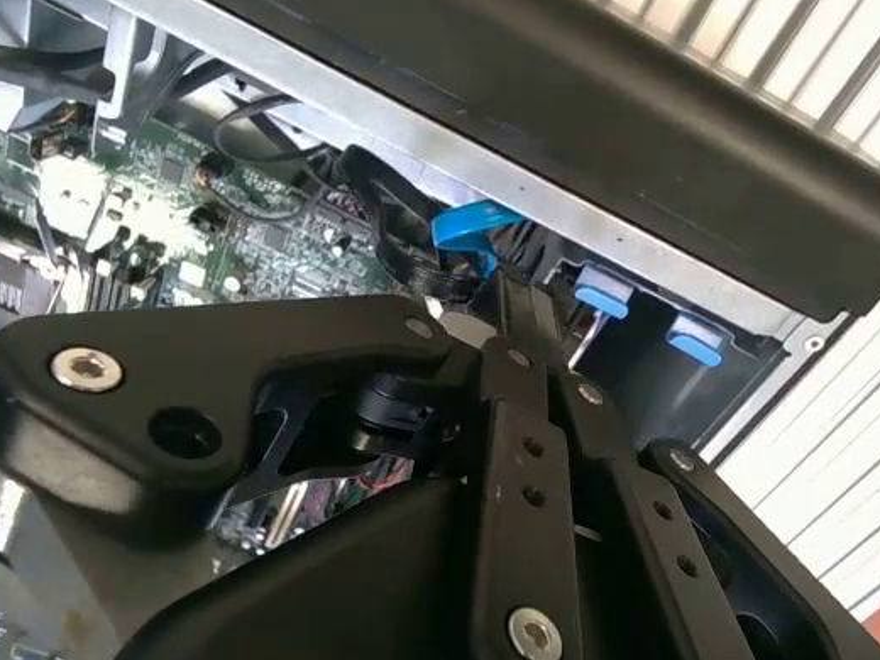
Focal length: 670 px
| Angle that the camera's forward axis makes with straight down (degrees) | 33 |
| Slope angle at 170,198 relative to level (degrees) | 3 |
